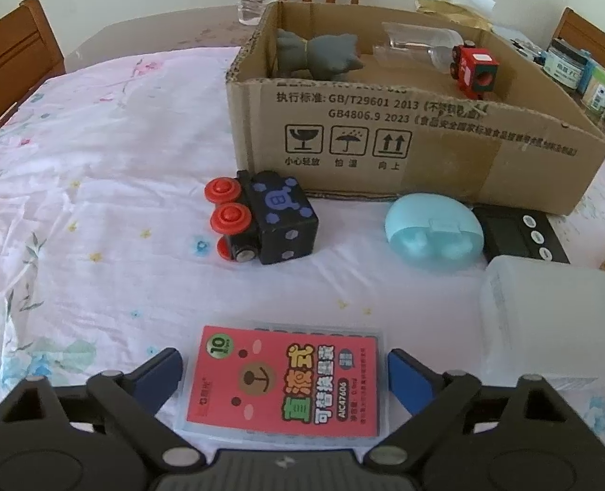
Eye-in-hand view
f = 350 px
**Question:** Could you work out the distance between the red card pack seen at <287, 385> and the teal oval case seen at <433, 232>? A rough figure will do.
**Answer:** In the real scene, the red card pack seen at <287, 385> and the teal oval case seen at <433, 232> are separated by 11 cm, point to point.

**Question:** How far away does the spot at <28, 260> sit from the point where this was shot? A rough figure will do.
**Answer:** The depth of the spot at <28, 260> is 17 cm.

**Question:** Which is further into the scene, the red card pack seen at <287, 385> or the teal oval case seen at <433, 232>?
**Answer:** Comparing the teal oval case seen at <433, 232> and the red card pack seen at <287, 385>, the more distant object is the teal oval case.

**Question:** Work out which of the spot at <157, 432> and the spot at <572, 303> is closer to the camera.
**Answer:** Between the spot at <157, 432> and the spot at <572, 303>, the one more in the foreground is the spot at <157, 432>.

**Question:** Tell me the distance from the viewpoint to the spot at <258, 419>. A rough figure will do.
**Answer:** The range from the camera to the spot at <258, 419> is 13 cm.

